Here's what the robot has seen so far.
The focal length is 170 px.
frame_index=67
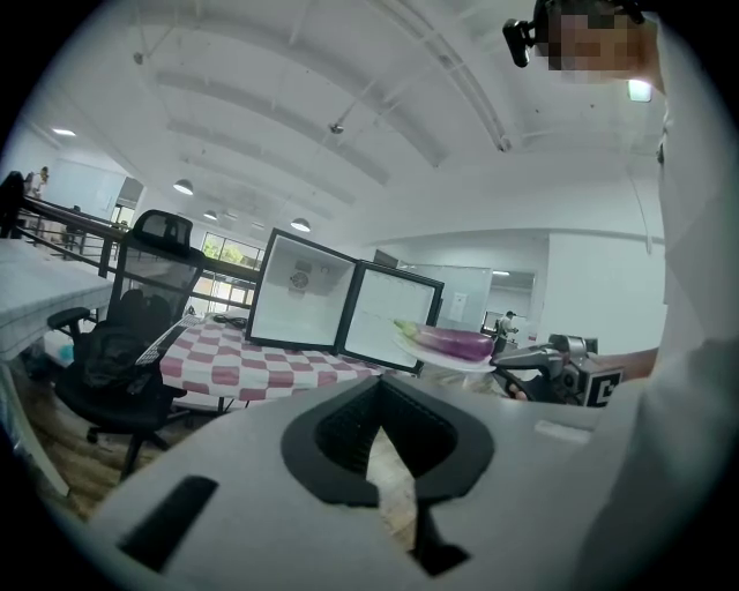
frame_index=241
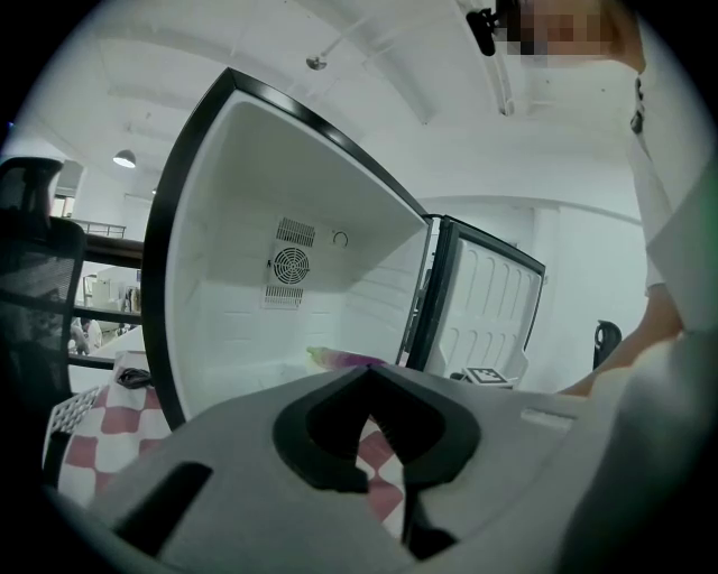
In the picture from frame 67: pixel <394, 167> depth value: 3.09 meters
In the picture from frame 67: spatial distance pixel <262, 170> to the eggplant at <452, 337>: 5.02 meters
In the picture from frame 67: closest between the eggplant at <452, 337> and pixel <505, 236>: the eggplant at <452, 337>
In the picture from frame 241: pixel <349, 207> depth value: 0.31 meters
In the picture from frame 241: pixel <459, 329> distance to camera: 0.35 meters
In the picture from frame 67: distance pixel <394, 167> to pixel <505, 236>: 2.55 meters
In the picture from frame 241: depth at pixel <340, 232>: 0.43 meters
